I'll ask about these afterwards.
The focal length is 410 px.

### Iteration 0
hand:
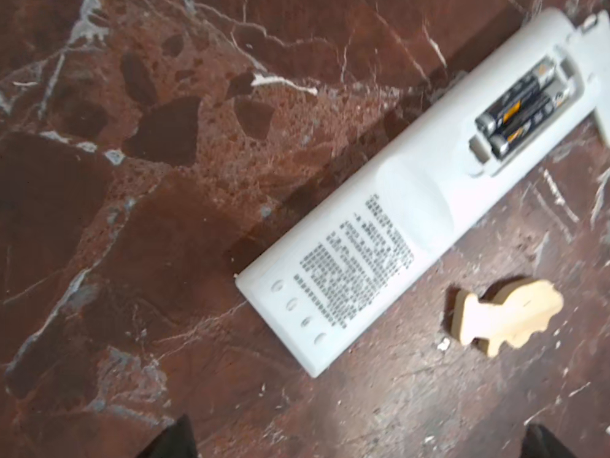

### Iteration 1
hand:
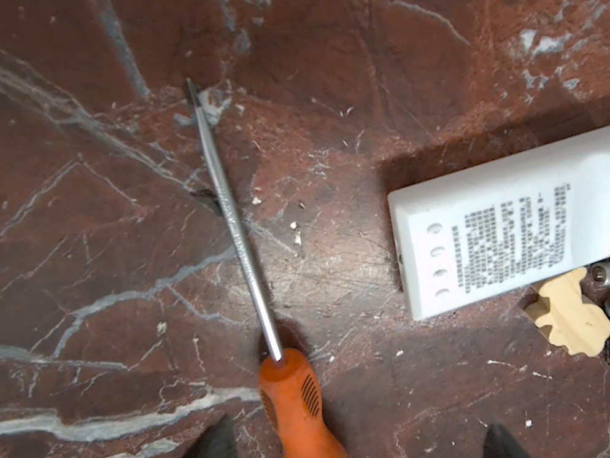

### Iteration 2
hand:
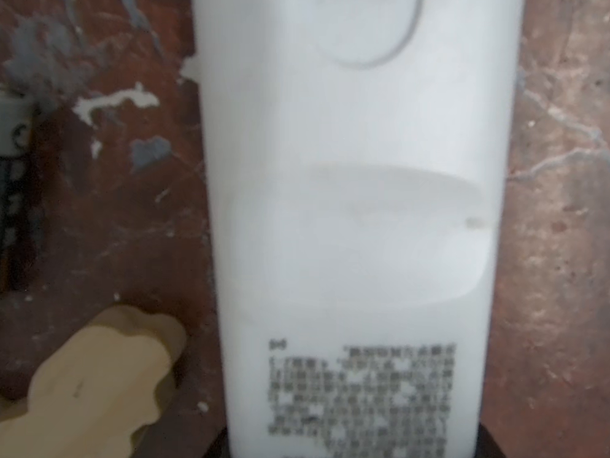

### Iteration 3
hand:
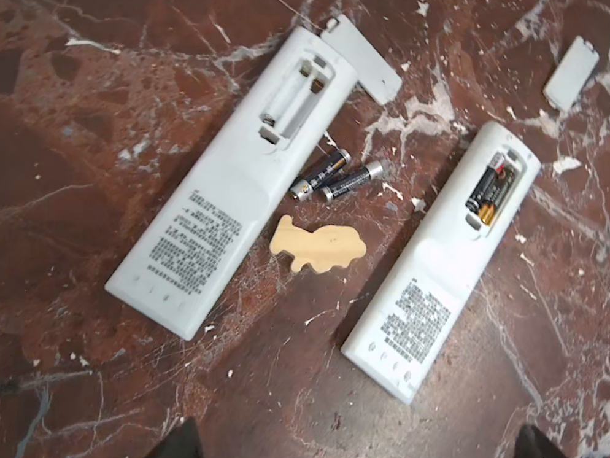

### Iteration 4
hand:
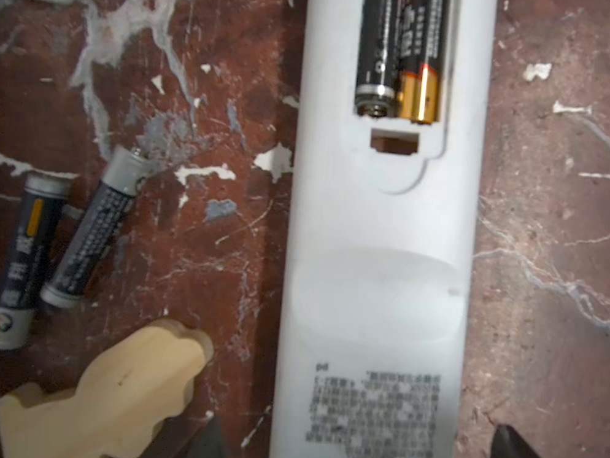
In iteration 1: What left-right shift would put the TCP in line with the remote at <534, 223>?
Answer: The side-to-side move that centers the gripper on the remote at <534, 223> is 66 mm right.
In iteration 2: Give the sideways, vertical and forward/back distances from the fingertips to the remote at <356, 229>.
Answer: For the jaws to reach the remote at <356, 229>, they need to travel 1 mm right, 57 mm up and 5 mm back.
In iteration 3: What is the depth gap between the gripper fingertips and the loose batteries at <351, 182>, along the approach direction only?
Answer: Only counting the approach direction, the loose batteries at <351, 182> are forward of the fingertip plane by 177 mm.
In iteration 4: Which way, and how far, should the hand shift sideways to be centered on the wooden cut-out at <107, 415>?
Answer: Relative to the jaws, the side-to-side position of the wooden cut-out at <107, 415> is 64 mm left.
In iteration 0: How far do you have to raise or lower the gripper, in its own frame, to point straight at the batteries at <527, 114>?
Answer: The up/down offset of the batteries at <527, 114> from the tool axis, in the tool frame, is 42 mm up.
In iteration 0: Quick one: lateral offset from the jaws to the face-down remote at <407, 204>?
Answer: The left/right displacement of the face-down remote at <407, 204> relative to the tool tip is 23 mm right.
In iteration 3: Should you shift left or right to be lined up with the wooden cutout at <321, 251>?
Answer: To reach the wooden cutout at <321, 251>, the hand has to go left.
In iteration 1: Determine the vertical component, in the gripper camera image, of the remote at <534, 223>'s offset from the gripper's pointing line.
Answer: To bring the jaws onto the remote at <534, 223> vertically in the wrist view, the gripper should travel 18 mm up.
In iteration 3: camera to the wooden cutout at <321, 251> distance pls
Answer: The wooden cutout at <321, 251> is at a depth of 245 mm.
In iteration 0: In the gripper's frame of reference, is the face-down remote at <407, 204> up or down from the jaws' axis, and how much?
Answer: In the tool frame, the up-or-down offset from the tool line to the face-down remote at <407, 204> is 15 mm up.
